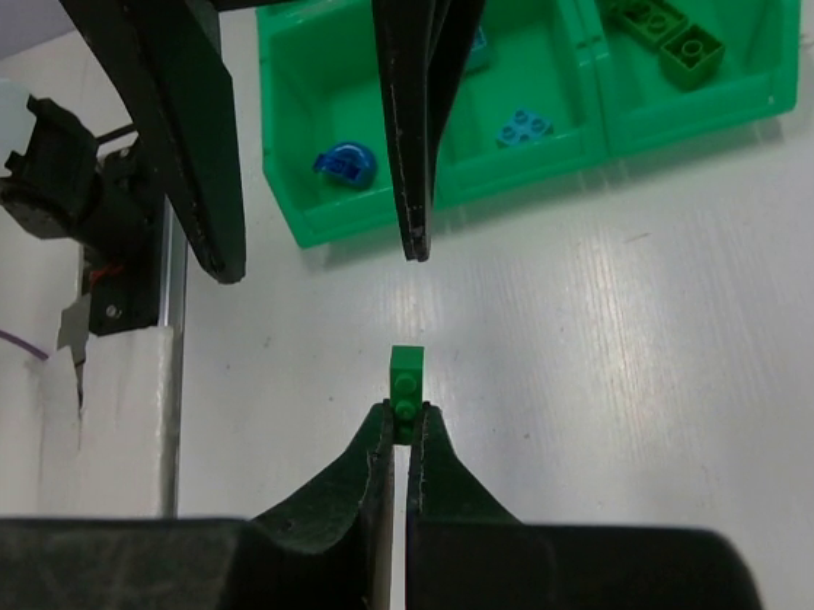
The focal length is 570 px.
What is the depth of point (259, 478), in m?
0.44
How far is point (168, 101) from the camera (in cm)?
11.0
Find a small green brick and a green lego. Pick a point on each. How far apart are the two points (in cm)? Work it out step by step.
Small green brick: pixel (651, 21), depth ≈ 43.6 cm
Green lego: pixel (693, 57), depth ≈ 40.8 cm
Gap in the image plane ≈ 4.7 cm
Depth gap = 43.6 − 40.8 = 2.8 cm
Total distance = √(gap in the image plane² + depth gap²) = √(4.7² + 2.8²) = 5.5 cm
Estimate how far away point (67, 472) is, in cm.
49.3
